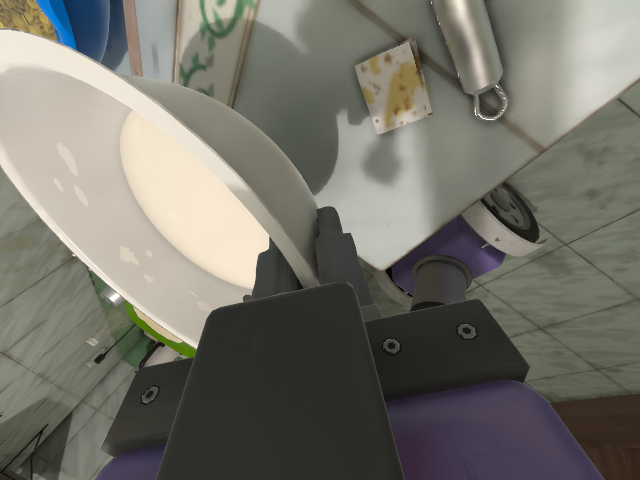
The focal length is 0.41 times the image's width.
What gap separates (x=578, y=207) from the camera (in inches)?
40.00

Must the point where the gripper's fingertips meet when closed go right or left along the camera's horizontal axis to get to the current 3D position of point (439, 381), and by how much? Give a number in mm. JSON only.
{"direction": "right", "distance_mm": 31}

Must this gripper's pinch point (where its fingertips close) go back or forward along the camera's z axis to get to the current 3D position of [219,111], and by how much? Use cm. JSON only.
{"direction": "back", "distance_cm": 3.5}

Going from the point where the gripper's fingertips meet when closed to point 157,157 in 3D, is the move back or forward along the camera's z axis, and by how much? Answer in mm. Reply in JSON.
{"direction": "forward", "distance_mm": 38}

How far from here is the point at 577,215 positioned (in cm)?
103.4

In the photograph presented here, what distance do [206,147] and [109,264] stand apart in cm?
21.8

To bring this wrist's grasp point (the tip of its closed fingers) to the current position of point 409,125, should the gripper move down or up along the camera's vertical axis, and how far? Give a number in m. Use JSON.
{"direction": "up", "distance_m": 0.089}

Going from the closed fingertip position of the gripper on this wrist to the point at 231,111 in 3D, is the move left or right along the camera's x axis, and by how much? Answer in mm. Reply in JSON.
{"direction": "left", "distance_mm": 36}

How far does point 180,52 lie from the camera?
262mm

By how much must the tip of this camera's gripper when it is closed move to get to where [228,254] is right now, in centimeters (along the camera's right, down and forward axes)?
(-7.4, 1.7, 8.4)

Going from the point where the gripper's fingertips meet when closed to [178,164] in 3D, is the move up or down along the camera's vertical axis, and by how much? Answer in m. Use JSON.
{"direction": "up", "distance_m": 0.048}

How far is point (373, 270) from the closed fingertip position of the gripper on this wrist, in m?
1.086

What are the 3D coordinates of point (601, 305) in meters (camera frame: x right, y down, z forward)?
(1.250, 0.291, 1.227)

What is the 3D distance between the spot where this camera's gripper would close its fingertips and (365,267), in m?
1.519

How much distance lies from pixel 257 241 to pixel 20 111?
14.5 cm

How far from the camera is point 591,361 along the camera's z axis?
1448mm

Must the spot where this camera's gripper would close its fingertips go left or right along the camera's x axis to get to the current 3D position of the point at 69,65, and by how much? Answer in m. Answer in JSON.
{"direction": "left", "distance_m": 0.073}

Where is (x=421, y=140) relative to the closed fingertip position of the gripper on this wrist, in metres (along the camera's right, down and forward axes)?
(0.091, -0.079, 0.072)

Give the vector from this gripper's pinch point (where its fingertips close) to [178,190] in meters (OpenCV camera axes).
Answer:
(-0.101, -0.033, 0.053)

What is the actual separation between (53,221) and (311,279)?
0.721 feet
